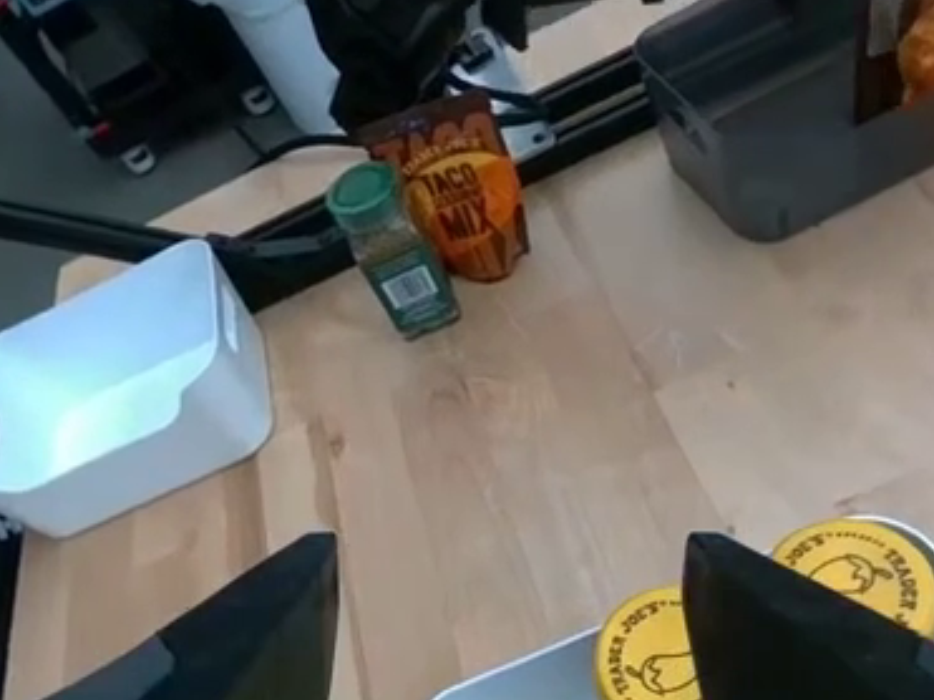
### In image coordinates where y increases downward, which object has the smaller y value: the packet near (x=439, y=139) or the green-lidded jar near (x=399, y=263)?
A) the packet B) the green-lidded jar
A

### If pixel rows were numbered from the bottom of the photo upward, which of the green-lidded jar or the packet near (x=439, y=139) would sit on a lower-numbered row?
A) the green-lidded jar B) the packet
A

